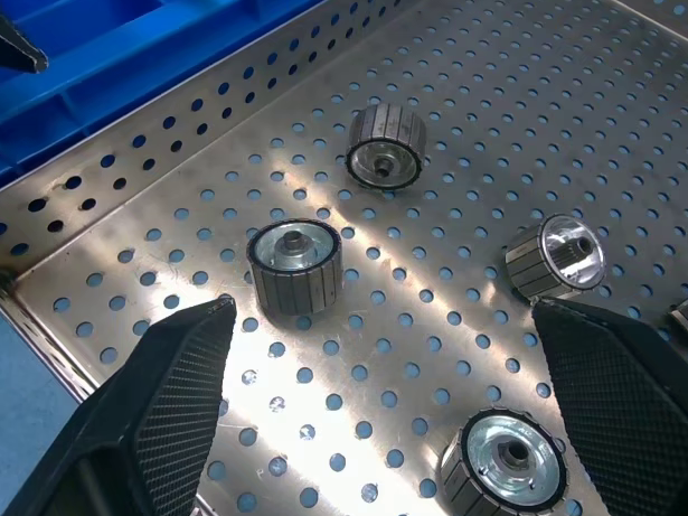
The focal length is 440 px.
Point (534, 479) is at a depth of 5.9 in.
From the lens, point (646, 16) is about 14.1 in away.
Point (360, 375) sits 7.5 in from the camera.
